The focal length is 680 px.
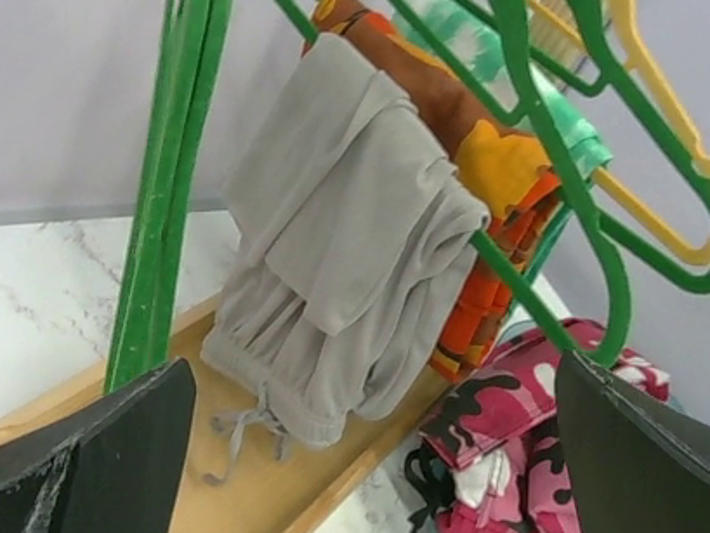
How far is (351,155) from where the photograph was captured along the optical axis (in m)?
0.433

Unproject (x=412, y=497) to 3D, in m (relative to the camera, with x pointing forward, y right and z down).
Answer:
(0.685, 0.059, 0.236)

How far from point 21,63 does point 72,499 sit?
0.661 m

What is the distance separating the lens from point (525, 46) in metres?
0.358

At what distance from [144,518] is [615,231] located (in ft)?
1.266

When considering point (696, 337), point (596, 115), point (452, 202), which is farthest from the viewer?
point (596, 115)

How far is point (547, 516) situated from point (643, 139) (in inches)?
22.28

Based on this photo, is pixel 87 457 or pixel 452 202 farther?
pixel 452 202

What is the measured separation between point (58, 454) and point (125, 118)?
71.3 cm

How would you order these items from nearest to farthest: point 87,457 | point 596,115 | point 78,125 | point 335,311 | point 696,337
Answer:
point 87,457 → point 335,311 → point 78,125 → point 696,337 → point 596,115

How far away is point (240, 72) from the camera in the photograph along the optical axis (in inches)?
30.37

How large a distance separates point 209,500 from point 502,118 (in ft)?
1.353

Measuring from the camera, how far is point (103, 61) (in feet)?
2.249

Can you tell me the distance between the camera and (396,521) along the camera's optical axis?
0.660m

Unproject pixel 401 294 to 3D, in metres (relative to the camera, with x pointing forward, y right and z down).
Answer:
(0.451, 0.031, 0.019)

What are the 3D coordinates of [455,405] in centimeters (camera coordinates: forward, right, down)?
(61.1, 9.2, 12.6)

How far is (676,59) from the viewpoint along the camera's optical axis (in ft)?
2.830

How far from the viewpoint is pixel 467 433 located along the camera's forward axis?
0.579 metres

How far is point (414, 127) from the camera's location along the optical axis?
427 mm

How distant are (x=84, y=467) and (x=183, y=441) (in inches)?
1.87

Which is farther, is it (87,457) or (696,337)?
(696,337)

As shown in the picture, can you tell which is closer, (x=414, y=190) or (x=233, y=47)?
(x=414, y=190)

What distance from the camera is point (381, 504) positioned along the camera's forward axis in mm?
667
